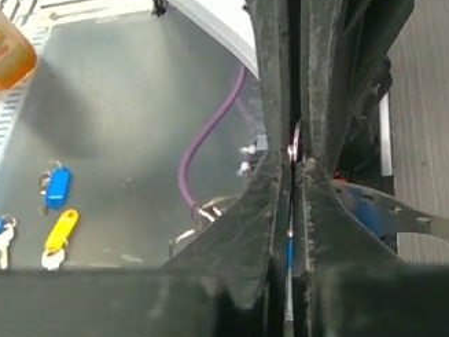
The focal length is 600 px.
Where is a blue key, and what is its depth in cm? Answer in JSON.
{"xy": [58, 182], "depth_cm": 65.4}
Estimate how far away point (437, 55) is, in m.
0.640
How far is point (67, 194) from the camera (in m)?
0.647
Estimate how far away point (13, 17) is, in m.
0.876
